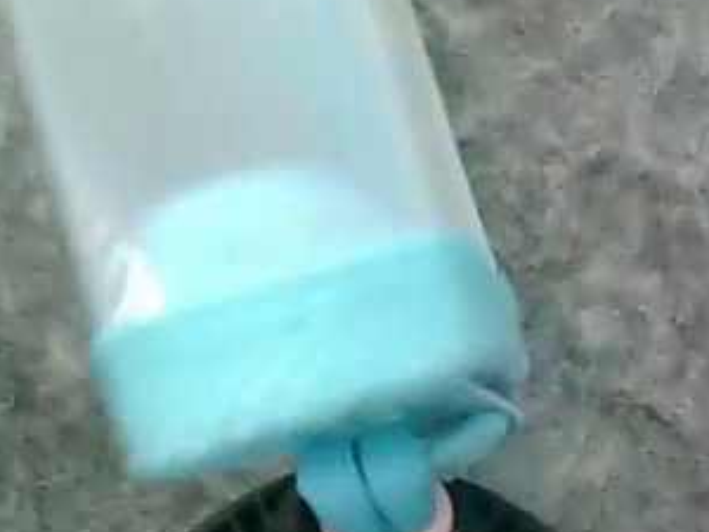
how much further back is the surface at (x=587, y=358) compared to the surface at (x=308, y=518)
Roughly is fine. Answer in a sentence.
Subtracting the depth of the surface at (x=308, y=518) from that of the surface at (x=587, y=358) gives 3 inches.

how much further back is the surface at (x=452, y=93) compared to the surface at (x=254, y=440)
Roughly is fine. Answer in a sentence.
Subtracting the depth of the surface at (x=254, y=440) from that of the surface at (x=452, y=93) gives 5 inches.

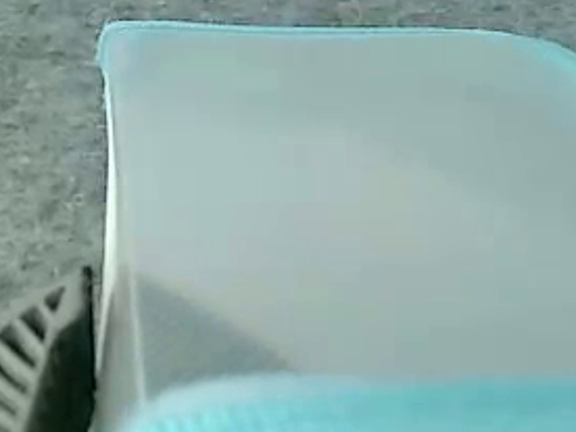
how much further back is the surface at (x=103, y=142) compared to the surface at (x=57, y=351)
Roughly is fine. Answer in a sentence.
Subtracting the depth of the surface at (x=57, y=351) from that of the surface at (x=103, y=142) gives 6 inches.

